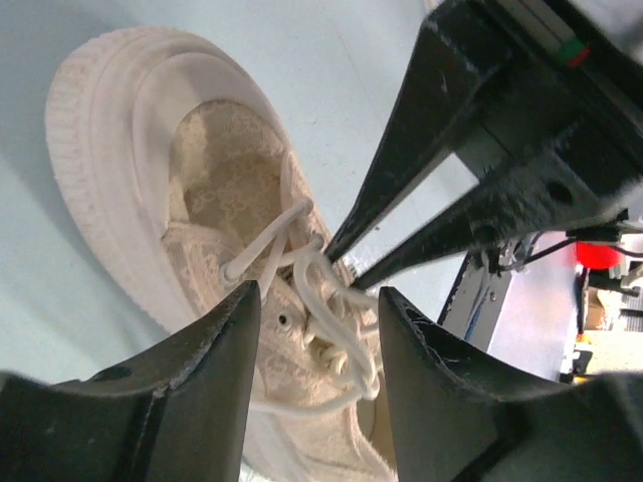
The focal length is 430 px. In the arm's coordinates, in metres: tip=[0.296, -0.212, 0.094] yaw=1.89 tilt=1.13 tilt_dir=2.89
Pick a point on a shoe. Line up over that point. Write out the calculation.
Shoe: pixel (187, 195)
Spot straight below the gripper: (177, 277)
Error right in the image ≈ -0.017 m (as if seen from straight overhead; perspective puts the point's pixel right of the landing spot)
Error up in the image ≈ 0.036 m
Image right, in the arm's axes = (cos(yaw), sin(yaw)) = (cos(1.89), sin(1.89)) = (-0.314, 0.949)
Image up, in the arm's axes = (-sin(yaw), cos(yaw)) = (-0.949, -0.314)
Move = error right * image right + error up * image up = -0.017 * (-0.314, 0.949) + 0.036 * (-0.949, -0.314) = (-0.029, -0.027) m
Goal = tip + move = (0.296, -0.212) + (-0.029, -0.027) = (0.267, -0.239) m
Distance to move = sqrt((-0.029)^2 + (-0.027)^2) = 0.040 m
Lined up to begin with (within 0.02 m)? 0.040 >= 0.02, so no
